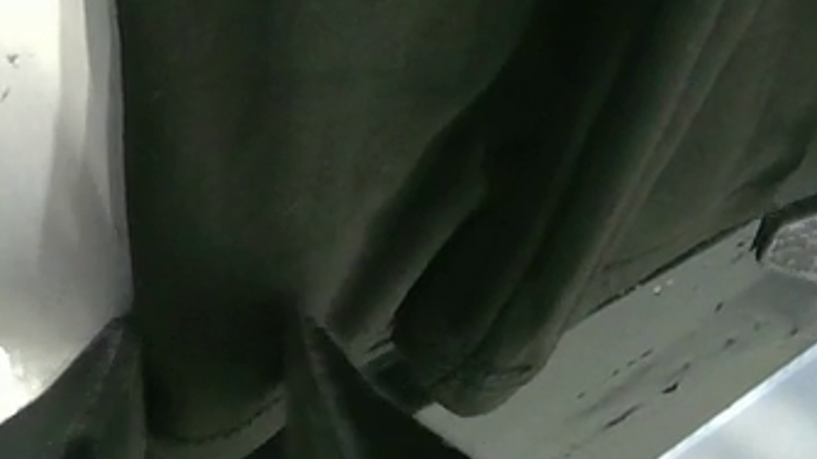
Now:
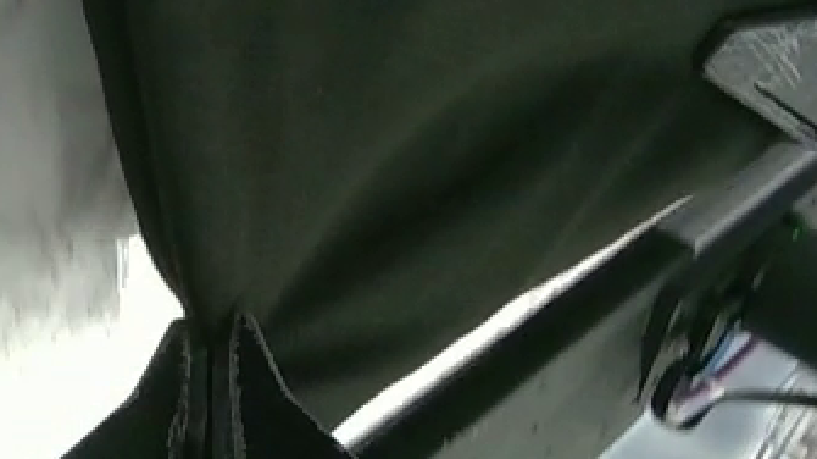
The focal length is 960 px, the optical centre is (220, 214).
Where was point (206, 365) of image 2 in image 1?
on the gripper
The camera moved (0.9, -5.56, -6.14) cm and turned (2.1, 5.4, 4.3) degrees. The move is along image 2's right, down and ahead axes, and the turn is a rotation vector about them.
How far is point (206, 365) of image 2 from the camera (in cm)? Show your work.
Match in image 1: it moves with the camera, so can't triangulate
Estimated depth ≈ 11.9 cm
